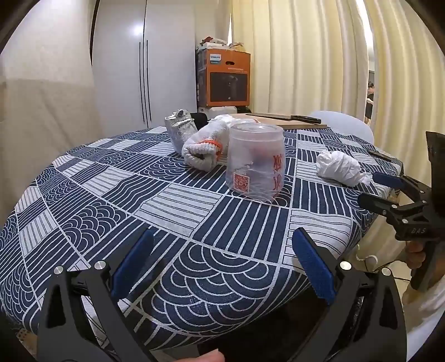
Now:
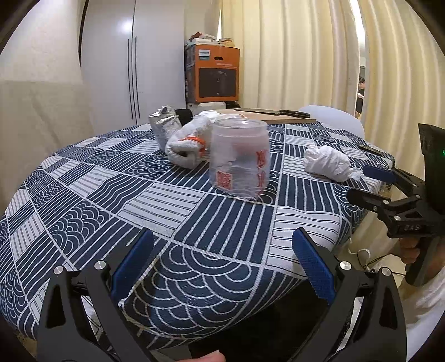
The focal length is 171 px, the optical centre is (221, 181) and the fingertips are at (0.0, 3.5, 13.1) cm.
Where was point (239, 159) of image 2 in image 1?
[255, 163]
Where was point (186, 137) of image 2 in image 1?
[203, 140]
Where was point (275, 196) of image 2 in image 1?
[289, 199]
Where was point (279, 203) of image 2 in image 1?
[294, 206]
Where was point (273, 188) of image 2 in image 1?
[288, 191]
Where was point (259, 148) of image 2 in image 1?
[276, 152]
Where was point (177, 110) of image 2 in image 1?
[192, 113]
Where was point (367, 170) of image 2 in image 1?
[377, 176]
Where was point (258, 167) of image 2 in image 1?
[274, 171]
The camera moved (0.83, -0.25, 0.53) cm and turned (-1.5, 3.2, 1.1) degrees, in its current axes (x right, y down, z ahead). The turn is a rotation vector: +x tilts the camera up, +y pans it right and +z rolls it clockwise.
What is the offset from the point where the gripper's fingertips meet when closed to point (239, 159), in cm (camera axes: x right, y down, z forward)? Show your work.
Same point in image 1: (255, 163)
Lens distortion: small
With the camera's turn undone = (255, 163) rotated by (1.5, -3.2, -1.1) degrees = (245, 158)
Shift in x = 245 - 239 = 6 px, too small to triangulate
Estimated depth: about 16.0 cm
Right of the camera = (x - centre x) * depth / focal length = (239 - 221) * 16.0 / 171 = 1.7 cm
Down from the camera = (y - centre y) * depth / focal length = (159 - 181) * 16.0 / 171 = -2.1 cm
From the fingertips = (right, down, depth) - fingertips = (1.7, -2.1, 16.0) - (0.0, 3.5, 13.1) = (1.7, -5.6, 2.9) cm
Would closing now pinch that exact spot? no
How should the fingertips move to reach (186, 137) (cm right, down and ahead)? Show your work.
Same point in image 1: (203, 140)
Lens distortion: small
With the camera's turn undone = (203, 140) rotated by (1.5, -3.2, -1.1) degrees = (192, 135)
Shift in x = 192 - 186 = 6 px, too small to triangulate
Estimated depth: about 21.3 cm
Right of the camera: about -4.5 cm
Down from the camera: about -5.6 cm
From the fingertips = (right, down, depth) - fingertips = (-4.5, -5.6, 21.3) - (0.0, 3.5, 13.1) = (-4.5, -9.1, 8.2) cm
Would closing now pinch that exact spot? no
